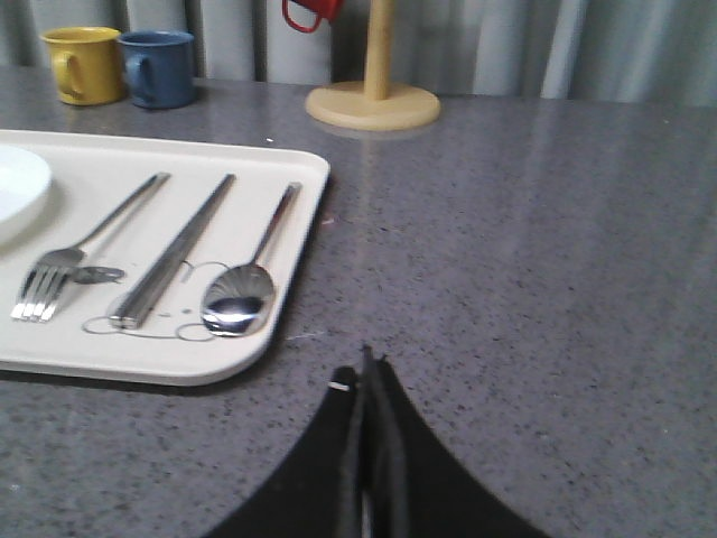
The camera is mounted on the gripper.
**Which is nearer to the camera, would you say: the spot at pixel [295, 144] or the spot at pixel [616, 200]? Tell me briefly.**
It's the spot at pixel [616, 200].

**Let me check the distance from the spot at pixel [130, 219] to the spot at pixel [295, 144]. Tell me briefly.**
Close to 18.6 cm.

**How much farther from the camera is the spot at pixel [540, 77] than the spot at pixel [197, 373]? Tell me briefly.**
It's 44.5 cm farther away.

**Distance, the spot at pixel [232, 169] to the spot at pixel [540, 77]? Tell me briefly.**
That's roughly 42.6 cm.

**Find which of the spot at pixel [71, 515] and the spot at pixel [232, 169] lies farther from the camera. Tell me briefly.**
the spot at pixel [232, 169]

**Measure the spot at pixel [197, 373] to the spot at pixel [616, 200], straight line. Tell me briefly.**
34.9 cm

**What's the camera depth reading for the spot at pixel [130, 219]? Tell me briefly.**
It's roughly 37.6 cm from the lens.

